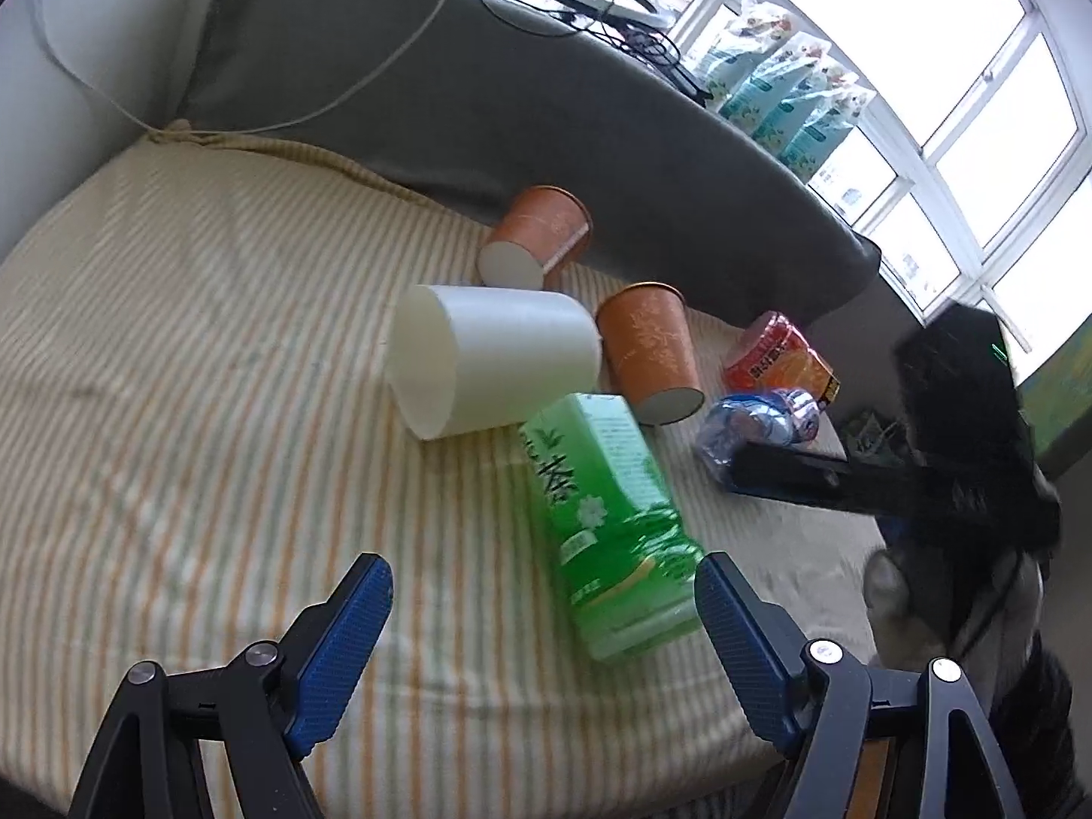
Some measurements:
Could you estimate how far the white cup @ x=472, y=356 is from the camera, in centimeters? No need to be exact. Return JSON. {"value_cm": 19}
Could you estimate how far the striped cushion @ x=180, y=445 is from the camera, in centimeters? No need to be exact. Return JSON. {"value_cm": 16}
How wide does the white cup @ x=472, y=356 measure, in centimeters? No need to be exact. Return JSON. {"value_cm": 7}
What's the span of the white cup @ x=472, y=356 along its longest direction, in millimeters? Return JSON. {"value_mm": 113}
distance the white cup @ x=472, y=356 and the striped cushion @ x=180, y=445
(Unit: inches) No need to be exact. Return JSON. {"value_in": 6}
